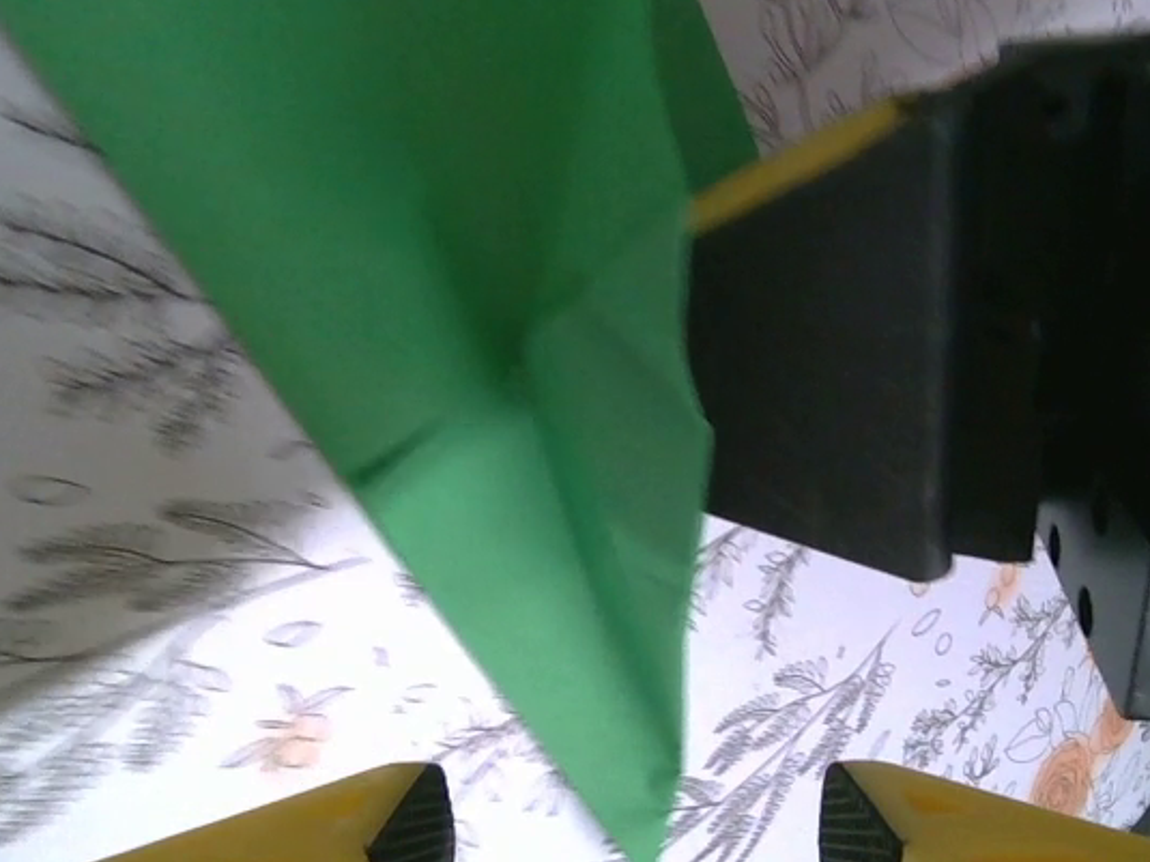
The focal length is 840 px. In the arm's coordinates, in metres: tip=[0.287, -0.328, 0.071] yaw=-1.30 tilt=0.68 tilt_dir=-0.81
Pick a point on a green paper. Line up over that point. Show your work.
Green paper: at (420, 181)
Spot straight below the gripper: (439, 664)
Error right in the picture ≈ -0.001 m
Error up in the picture ≈ 0.076 m
Picture right, in the arm's axes = (cos(yaw), sin(yaw)) = (cos(-1.30), sin(-1.30)) = (0.267, -0.964)
Picture up, in the arm's axes = (-sin(yaw), cos(yaw)) = (0.964, 0.267)
Move = error right * picture right + error up * picture up = -0.001 * (0.267, -0.964) + 0.076 * (0.964, 0.267) = (0.073, 0.021) m
New position = tip + move = (0.287, -0.328) + (0.073, 0.021) = (0.360, -0.307) m
Length of the move = sqrt(0.073^2 + 0.021^2) = 0.076 m
Already lined up (within 0.02 m)? 0.076 >= 0.02, so no
